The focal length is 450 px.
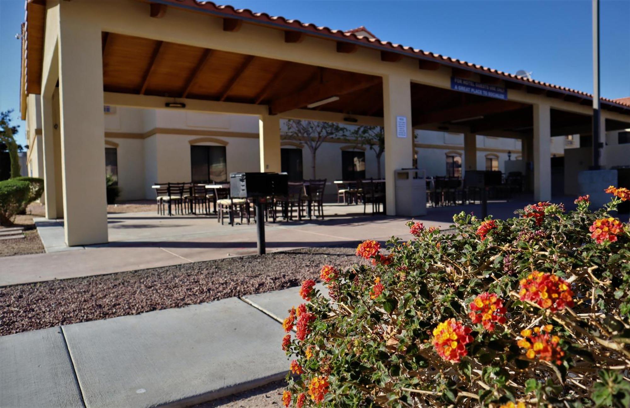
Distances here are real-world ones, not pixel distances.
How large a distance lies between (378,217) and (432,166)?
18019 mm

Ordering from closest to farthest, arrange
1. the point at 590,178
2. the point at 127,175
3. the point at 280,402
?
the point at 280,402 → the point at 590,178 → the point at 127,175

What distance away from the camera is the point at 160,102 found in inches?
498

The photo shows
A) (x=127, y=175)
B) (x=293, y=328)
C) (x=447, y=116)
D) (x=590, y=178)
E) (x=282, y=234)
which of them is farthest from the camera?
(x=127, y=175)

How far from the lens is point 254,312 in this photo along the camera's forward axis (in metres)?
3.70

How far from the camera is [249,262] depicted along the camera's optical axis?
563 centimetres

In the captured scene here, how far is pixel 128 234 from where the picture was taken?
8.48 meters

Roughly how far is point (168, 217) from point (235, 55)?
4697 mm

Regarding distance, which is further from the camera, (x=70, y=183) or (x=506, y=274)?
(x=70, y=183)

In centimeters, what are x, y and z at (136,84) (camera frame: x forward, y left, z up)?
(1176, 464, 310)

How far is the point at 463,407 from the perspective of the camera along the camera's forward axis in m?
1.52

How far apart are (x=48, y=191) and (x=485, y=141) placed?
26589 millimetres

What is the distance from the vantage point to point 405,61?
10.7 m

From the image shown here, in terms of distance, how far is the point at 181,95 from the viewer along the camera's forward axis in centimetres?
1283

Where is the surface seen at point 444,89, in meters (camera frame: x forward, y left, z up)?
(14.33, -4.12, 3.62)

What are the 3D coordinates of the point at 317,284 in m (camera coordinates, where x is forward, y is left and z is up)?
(4.55, -0.02, -0.81)

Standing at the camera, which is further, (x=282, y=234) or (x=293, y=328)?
(x=282, y=234)

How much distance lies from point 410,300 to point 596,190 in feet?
32.9

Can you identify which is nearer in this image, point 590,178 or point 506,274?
point 506,274

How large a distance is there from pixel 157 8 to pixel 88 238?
3813mm

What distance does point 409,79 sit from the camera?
10820mm

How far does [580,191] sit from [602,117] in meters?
8.46

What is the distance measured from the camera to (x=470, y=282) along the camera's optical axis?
65.7 inches
